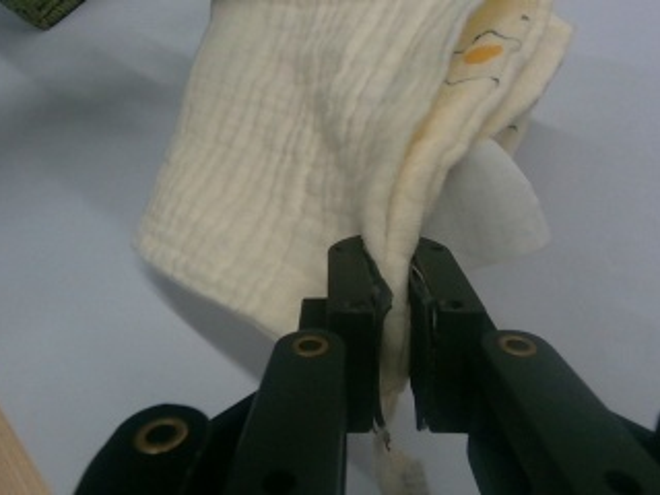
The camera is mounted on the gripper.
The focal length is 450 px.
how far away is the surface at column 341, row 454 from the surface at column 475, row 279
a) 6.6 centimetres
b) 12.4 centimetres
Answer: b)
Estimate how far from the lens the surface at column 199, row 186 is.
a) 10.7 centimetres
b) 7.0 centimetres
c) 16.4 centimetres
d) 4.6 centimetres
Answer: c)
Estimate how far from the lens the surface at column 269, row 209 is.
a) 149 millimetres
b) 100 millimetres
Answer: a)
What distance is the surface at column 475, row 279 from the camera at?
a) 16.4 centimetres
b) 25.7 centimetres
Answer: a)
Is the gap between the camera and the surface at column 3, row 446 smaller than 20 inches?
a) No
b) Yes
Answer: b)
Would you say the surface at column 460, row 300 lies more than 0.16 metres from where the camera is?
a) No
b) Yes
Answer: a)
